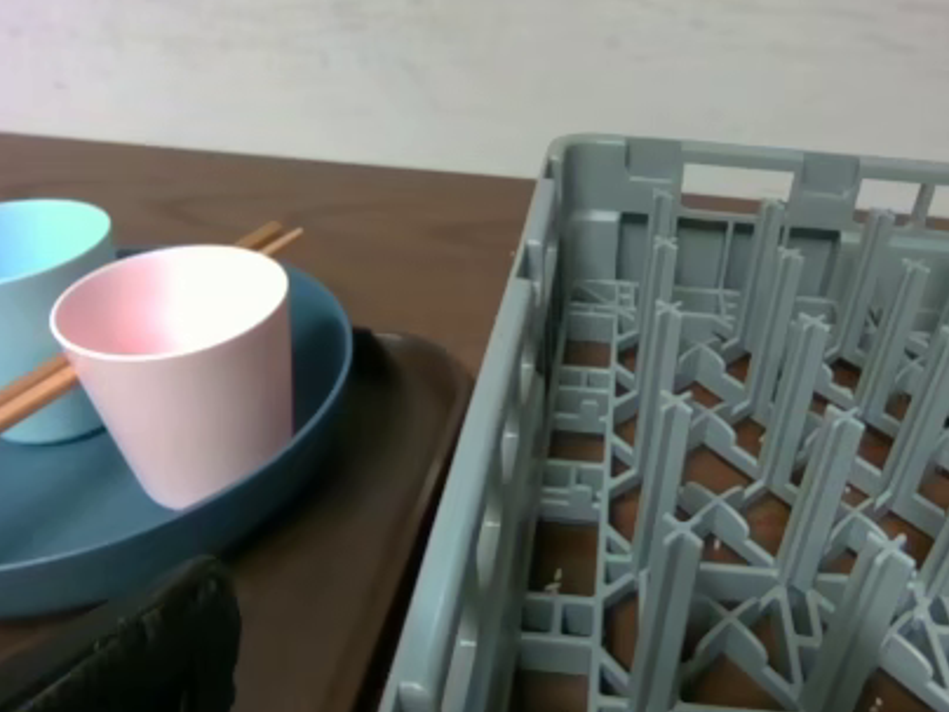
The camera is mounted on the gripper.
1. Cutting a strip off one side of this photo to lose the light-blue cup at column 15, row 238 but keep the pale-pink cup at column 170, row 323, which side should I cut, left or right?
left
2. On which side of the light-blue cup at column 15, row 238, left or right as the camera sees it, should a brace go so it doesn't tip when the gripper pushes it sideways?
left
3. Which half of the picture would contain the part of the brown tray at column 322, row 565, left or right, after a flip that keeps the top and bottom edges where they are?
right
